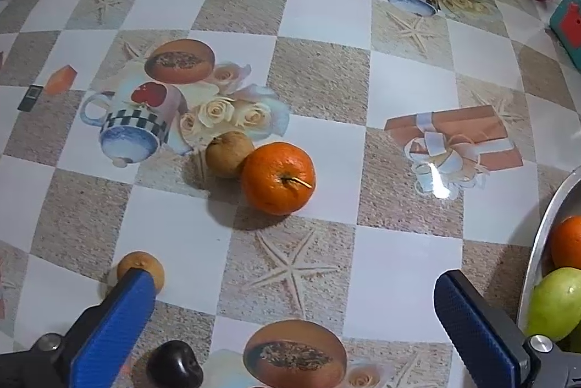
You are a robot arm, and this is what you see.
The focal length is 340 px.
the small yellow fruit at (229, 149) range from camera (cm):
17.5
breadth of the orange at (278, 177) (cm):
3.6
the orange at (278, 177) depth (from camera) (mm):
162
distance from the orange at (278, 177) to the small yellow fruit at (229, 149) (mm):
33
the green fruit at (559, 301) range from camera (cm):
13.5
